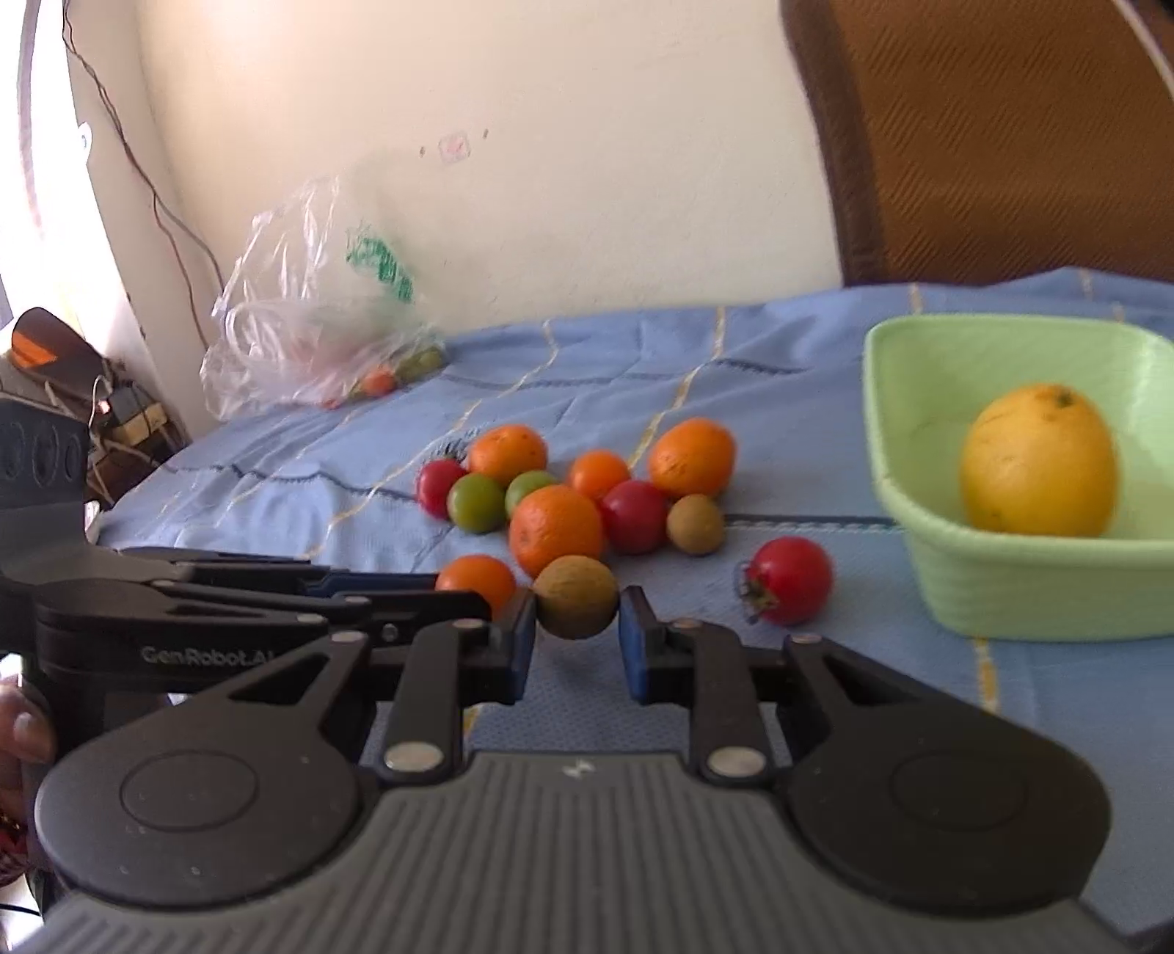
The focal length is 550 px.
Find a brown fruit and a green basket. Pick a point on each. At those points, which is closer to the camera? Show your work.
Brown fruit: pixel (576, 597), depth ≈ 13.7 cm
Green basket: pixel (1027, 587), depth ≈ 10.1 cm
Compare the depths: 10.1 < 13.7
Answer: green basket
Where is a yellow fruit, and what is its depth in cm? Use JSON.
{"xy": [1037, 460], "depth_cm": 11.8}
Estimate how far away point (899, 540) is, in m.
0.175
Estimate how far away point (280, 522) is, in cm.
32.8
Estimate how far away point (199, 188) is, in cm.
61.1
